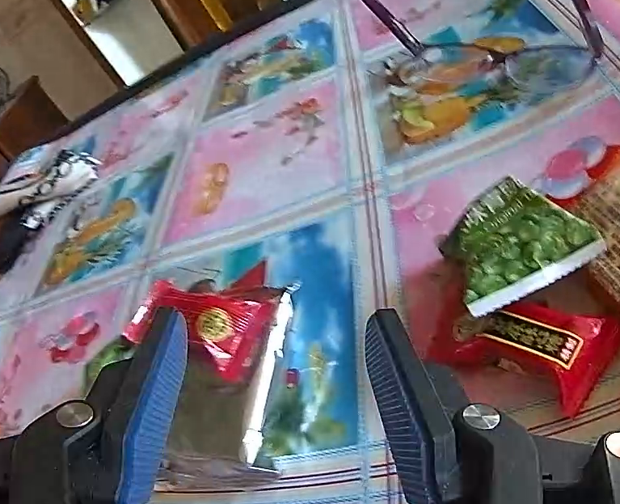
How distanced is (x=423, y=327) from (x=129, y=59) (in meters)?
1.54

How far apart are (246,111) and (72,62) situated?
1.48 m

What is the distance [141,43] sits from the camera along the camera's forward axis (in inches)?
55.95

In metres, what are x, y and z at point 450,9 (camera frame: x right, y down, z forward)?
(0.108, -0.176, 0.327)

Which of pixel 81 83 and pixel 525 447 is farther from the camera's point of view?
pixel 81 83

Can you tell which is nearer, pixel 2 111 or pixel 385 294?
pixel 385 294

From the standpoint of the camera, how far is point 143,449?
0.260 feet

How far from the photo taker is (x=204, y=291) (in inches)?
10.38

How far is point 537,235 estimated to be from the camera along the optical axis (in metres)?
0.15

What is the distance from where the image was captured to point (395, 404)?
0.09 meters

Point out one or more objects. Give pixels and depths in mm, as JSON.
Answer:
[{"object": "red packet", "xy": [225, 332], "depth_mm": 183}, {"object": "green pea packet", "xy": [520, 243], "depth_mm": 154}, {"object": "silver foil pack", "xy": [225, 425], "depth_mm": 172}]

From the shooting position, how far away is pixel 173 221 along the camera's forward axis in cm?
32.6

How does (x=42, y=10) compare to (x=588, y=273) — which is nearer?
(x=588, y=273)

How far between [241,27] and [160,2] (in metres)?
0.57

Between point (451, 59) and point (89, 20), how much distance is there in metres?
1.32

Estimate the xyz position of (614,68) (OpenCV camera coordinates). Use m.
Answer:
(0.154, -0.085, 0.201)

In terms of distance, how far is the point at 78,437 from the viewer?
7.2 cm

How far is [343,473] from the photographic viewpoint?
6.48 inches
